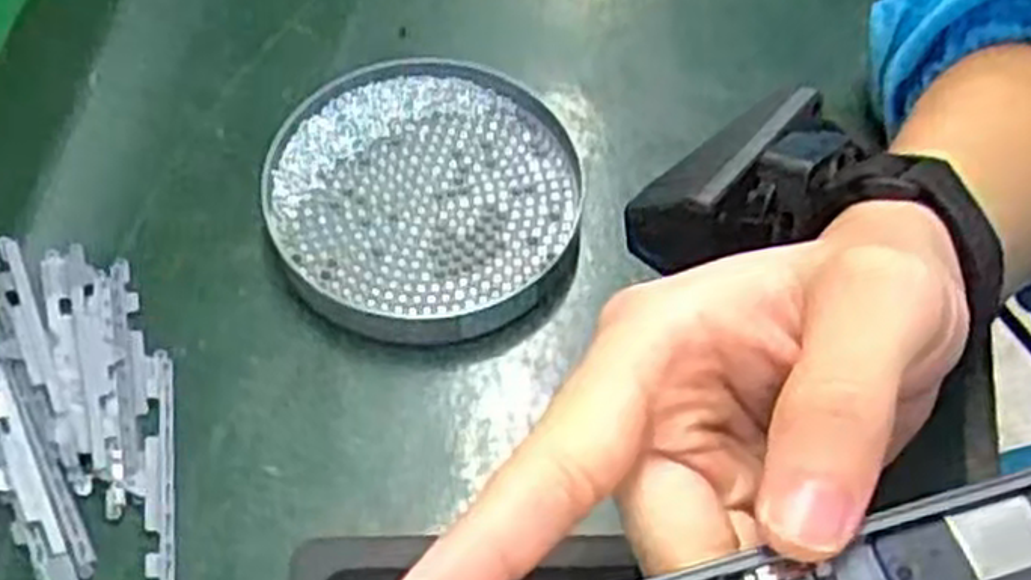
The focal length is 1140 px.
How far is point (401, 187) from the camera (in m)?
0.41
